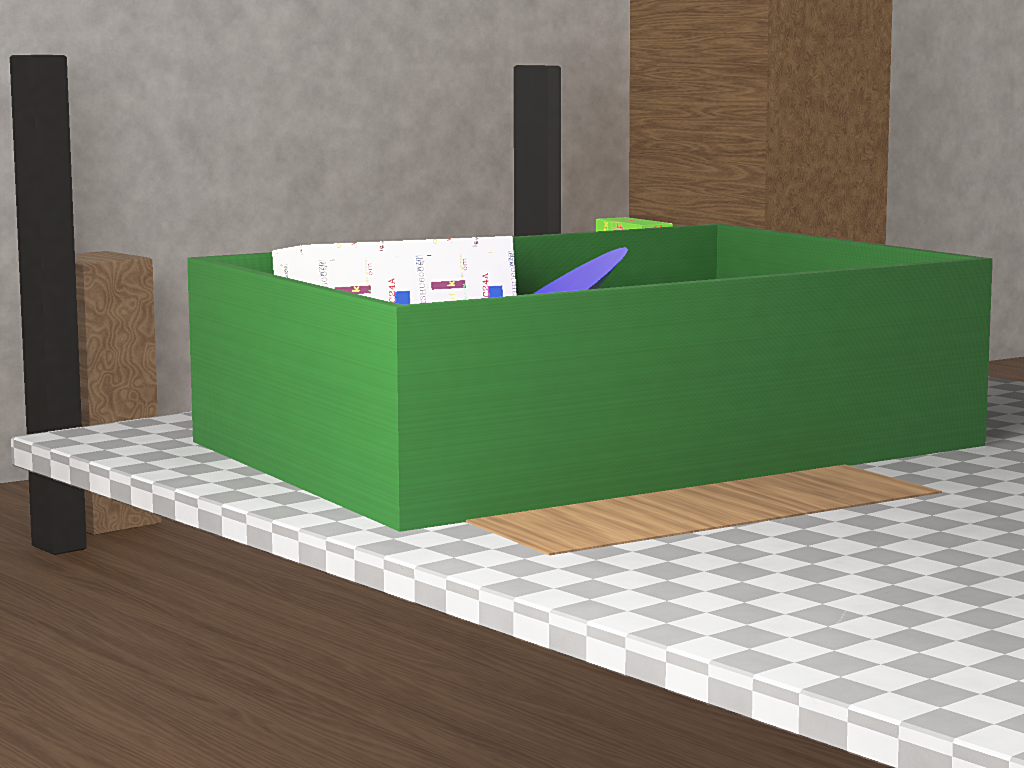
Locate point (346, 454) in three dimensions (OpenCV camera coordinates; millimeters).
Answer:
(-130, 55, 1582)

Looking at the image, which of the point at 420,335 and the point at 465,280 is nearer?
the point at 420,335

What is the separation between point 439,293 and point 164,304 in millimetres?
3014

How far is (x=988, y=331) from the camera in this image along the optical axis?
180.5 cm

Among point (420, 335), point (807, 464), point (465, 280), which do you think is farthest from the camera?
point (465, 280)

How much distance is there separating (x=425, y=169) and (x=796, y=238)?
3.139 m

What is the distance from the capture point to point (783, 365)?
1687mm

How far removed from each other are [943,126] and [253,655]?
134.51 inches

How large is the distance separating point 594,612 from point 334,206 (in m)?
3.733

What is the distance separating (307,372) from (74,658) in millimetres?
1823

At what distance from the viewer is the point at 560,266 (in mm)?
2022

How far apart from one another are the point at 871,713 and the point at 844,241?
2.962 ft

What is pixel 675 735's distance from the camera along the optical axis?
2.934 meters

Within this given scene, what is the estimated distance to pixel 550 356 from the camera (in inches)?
61.58

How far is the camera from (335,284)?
1785 mm

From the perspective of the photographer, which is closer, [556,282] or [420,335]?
[420,335]

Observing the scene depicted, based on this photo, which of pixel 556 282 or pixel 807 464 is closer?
pixel 807 464

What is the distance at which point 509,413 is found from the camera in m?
1.552

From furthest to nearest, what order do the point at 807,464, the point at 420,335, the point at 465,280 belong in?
the point at 465,280 → the point at 807,464 → the point at 420,335

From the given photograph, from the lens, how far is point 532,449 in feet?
5.144

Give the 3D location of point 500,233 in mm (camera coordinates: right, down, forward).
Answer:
(-30, -390, 5229)

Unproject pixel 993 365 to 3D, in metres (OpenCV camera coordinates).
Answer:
(1.472, -0.057, 6.174)

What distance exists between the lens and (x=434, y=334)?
1.507 meters
